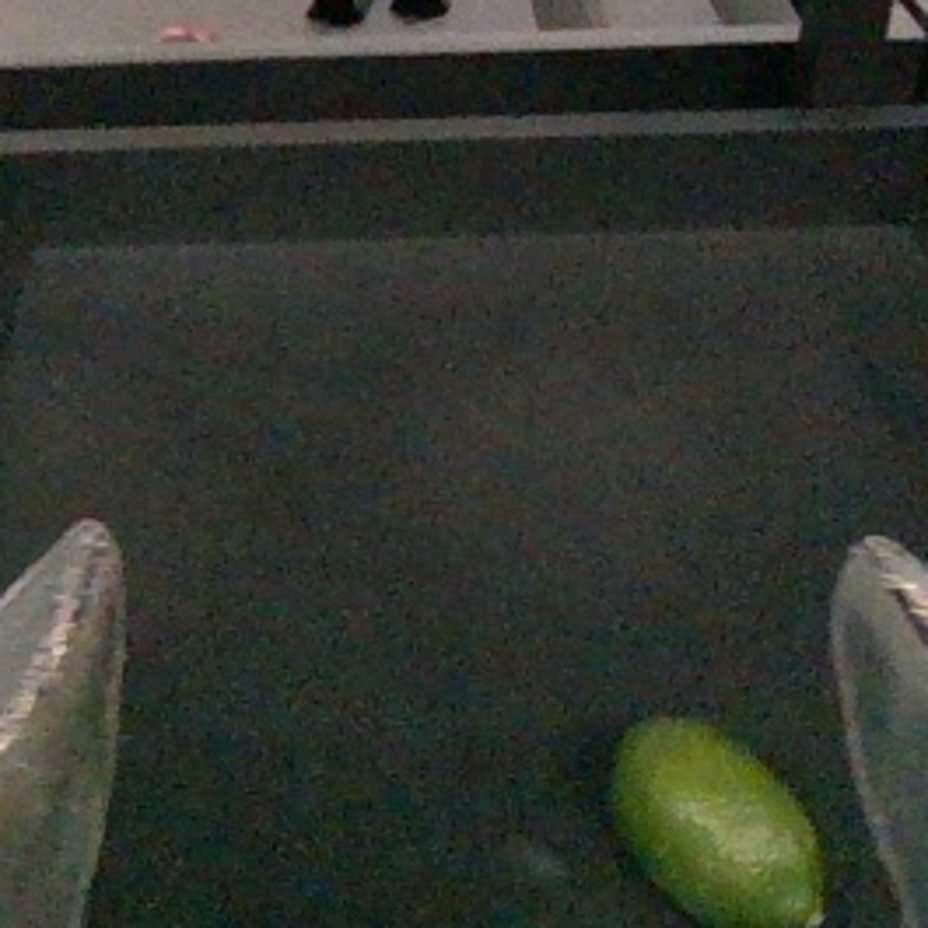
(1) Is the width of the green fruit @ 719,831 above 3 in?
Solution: No
